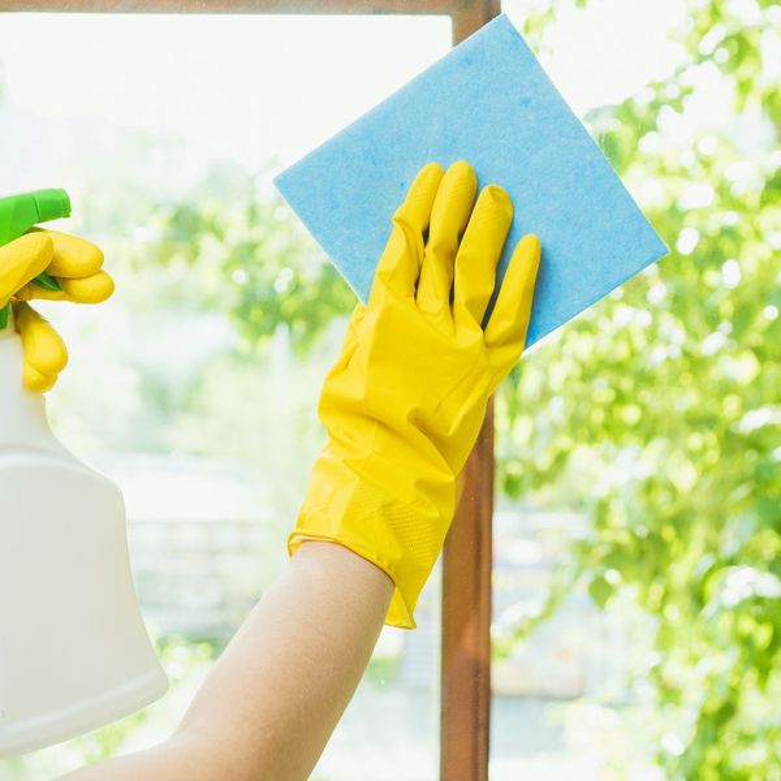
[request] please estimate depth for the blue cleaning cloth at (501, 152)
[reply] about 35.0 inches
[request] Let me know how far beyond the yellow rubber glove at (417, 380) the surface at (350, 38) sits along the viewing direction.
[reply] about 6.1 inches
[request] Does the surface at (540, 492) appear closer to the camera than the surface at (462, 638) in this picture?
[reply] nope
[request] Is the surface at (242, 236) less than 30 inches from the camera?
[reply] nope
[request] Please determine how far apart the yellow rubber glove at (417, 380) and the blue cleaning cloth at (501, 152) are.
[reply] about 5.4 inches
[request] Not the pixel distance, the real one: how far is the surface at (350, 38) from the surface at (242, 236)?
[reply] about 7.2 inches
